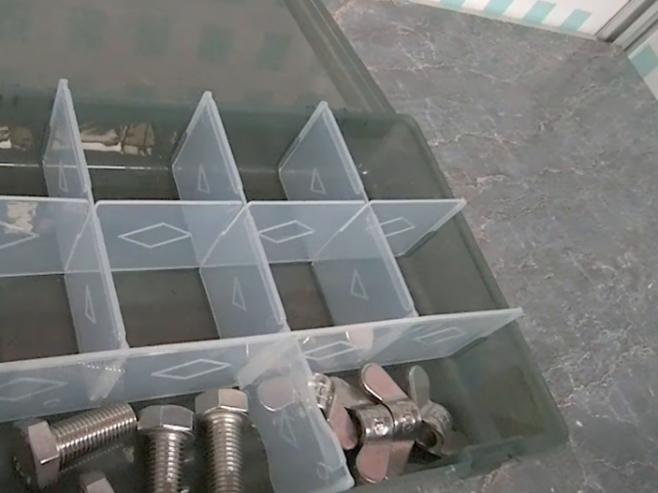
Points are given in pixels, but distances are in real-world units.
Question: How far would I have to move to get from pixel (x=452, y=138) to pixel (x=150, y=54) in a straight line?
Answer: Around 0.243 m

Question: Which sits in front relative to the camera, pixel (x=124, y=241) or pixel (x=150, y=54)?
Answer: Pixel (x=124, y=241)

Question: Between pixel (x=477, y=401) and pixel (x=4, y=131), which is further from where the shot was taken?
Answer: Pixel (x=477, y=401)

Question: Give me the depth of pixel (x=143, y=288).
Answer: Around 0.299 m

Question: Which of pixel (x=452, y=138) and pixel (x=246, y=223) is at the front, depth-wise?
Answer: Pixel (x=246, y=223)

